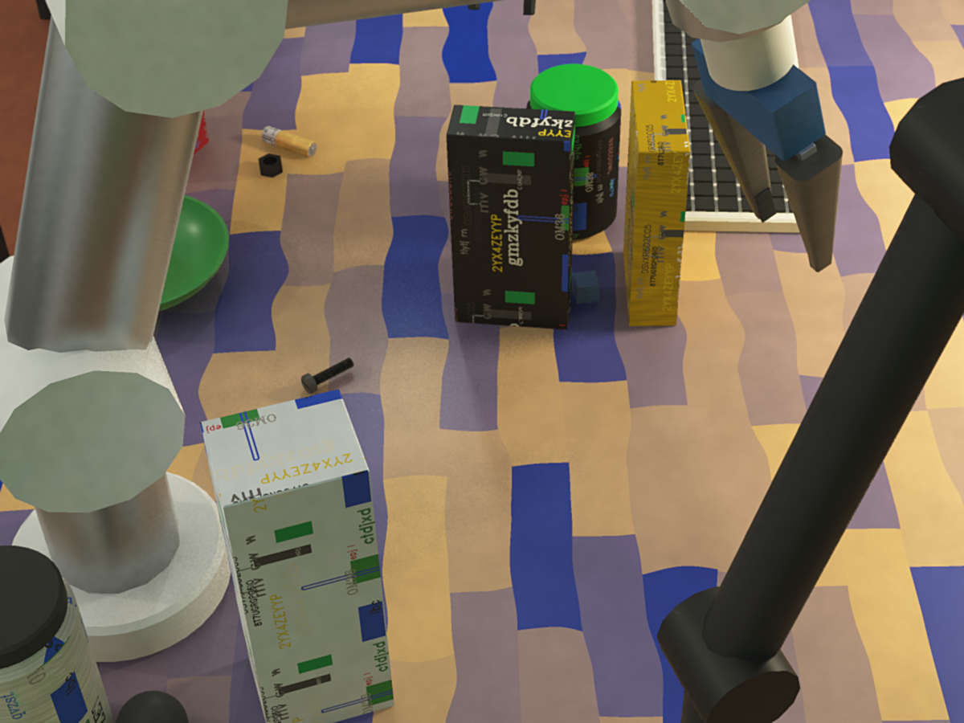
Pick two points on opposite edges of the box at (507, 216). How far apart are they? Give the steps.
Real size ≈ 8.9 cm
Endpoints: (450, 216), (572, 218)
Size in pixels = √((572 − 450)² + (218 − 216)²) = 122 px
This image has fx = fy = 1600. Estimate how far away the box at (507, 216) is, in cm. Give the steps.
Depth = focal length × real size / size in pixels = 1600 × 8.9 / 122 = 116.7 cm
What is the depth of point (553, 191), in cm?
113.1
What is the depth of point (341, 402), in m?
0.868
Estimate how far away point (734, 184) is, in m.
1.321
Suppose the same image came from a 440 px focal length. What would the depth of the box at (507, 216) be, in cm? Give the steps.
Depth = focal length × real size / size in pixels = 440 × 8.9 / 122 = 32.1 cm
